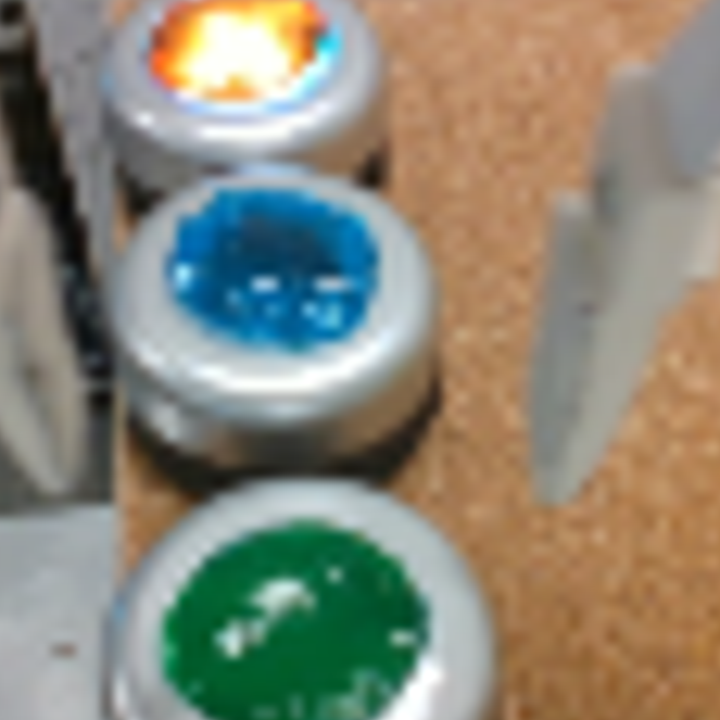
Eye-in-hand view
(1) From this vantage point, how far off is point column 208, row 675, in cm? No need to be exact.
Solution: 21 centimetres.
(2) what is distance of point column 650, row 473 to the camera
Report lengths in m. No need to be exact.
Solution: 0.28 metres.
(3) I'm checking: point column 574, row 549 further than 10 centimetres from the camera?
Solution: Yes.
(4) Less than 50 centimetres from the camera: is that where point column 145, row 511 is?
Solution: Yes.
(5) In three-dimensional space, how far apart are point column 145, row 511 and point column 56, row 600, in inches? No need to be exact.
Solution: 19 inches.
